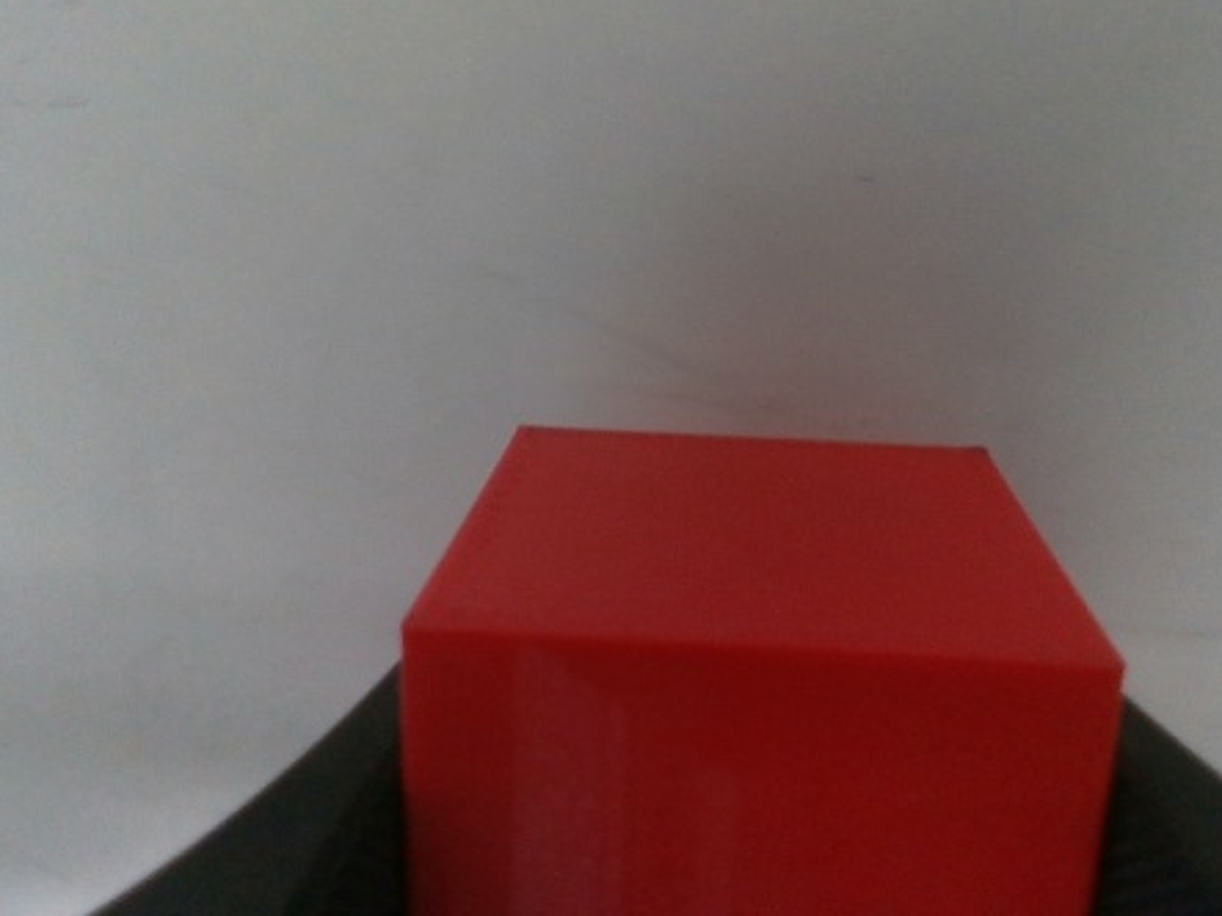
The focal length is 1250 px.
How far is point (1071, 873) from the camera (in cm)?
9.5
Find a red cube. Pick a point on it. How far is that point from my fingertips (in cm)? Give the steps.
Where the fingertips would meet: at (734, 749), depth: about 11.9 cm
Red cube: at (765, 669), depth: about 9.6 cm
Forward = object depth - fingertip depth = 9.6 - 11.9 = -2.3 cm
Right of the fingertips: about 0.1 cm
Down from the fingertips: about -1.2 cm
Straight-line distance = sqrt(forward^2 + right^2 + down^2) = sqrt((-2.3)^2 + 0.1^2 + (-1.2)^2) = 2.6 cm
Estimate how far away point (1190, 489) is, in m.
0.158
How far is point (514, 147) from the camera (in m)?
0.154
